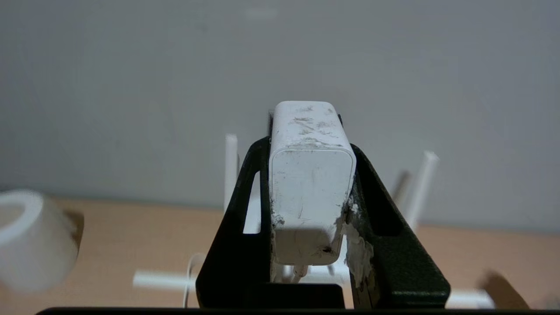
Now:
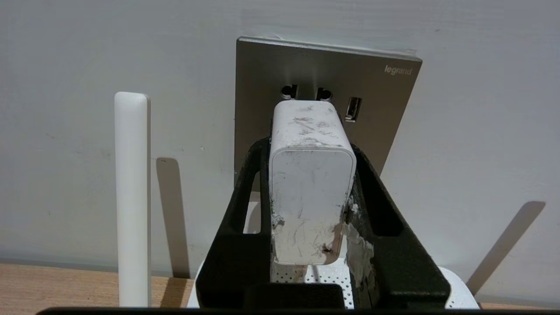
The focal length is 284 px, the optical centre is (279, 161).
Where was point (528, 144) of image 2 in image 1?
[418, 138]
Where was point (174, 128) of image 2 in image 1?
[254, 136]
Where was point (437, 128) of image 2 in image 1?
[374, 133]
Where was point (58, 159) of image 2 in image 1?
[199, 150]
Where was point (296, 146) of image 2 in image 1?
moved
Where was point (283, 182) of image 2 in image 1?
moved
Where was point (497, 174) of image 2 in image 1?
[406, 152]
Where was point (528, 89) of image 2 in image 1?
[412, 116]
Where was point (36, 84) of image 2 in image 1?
[198, 121]
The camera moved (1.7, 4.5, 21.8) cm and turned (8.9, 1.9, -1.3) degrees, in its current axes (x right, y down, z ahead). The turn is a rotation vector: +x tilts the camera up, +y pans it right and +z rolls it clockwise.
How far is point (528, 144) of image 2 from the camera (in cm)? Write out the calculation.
In image 1: (418, 138)
Lens distortion: small
Without the rotation = (418, 138) rotated by (-8.9, -1.9, 1.3) degrees = (407, 185)
Parallax in x = 407 - 528 = -121 px
Pixels from centre = 407 - 279 = 128 px
Depth = (focal length * move right - pixels from centre * move ahead) / parallax = (284 * 1.7 - 128 * 21.8) / (-121) = (482.8 - 2790.4) / (-121) = -2307.6 / (-121) = 19.1 cm
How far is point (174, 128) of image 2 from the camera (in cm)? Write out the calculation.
In image 1: (254, 136)
Lens distortion: small
Without the rotation = (254, 136) rotated by (-8.9, -1.9, 1.3) degrees = (245, 180)
Parallax in x = 245 - 174 = 71 px
Pixels from centre = 245 - 279 = -34 px
Depth = (focal length * move right - pixels from centre * move ahead) / parallax = (284 * 1.7 - (-34) * 21.8) / 71 = (482.8 - (-741.2)) / 71 = 1224 / 71 = 17.2 cm
